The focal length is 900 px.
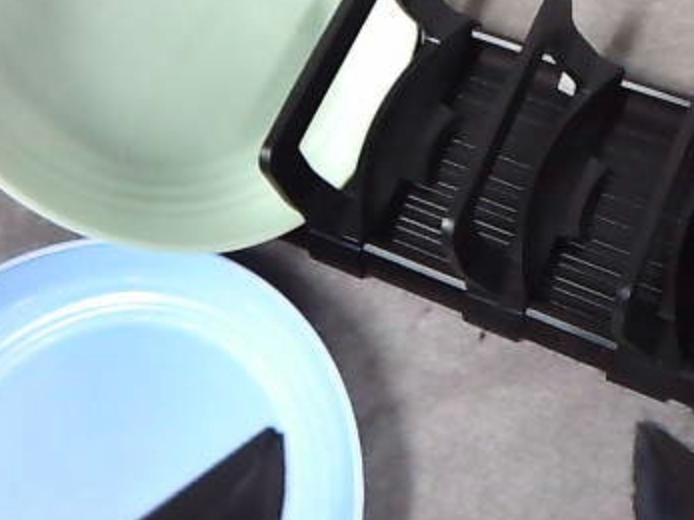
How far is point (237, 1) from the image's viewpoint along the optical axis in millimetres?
349

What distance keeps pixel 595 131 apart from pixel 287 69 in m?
0.124

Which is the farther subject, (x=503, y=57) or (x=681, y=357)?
(x=503, y=57)

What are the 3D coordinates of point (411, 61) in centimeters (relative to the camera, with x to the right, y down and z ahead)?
(2.6, -8.0, 35.9)

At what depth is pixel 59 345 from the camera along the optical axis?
0.374 m

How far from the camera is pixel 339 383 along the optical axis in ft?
1.044

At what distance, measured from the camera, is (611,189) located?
347 mm

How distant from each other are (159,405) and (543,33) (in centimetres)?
20.1

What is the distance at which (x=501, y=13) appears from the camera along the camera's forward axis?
0.391m

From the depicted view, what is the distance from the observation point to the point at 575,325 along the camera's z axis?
319mm

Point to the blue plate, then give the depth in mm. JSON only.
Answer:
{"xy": [57, 463], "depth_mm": 361}

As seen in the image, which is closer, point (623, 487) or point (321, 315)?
point (623, 487)

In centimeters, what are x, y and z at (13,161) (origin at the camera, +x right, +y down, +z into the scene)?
(-10.1, -3.0, 29.0)

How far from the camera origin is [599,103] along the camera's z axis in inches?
13.18

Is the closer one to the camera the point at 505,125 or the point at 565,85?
the point at 505,125

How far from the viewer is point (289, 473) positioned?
1.112 ft

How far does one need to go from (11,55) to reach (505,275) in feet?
0.586

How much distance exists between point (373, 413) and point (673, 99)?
0.554 feet
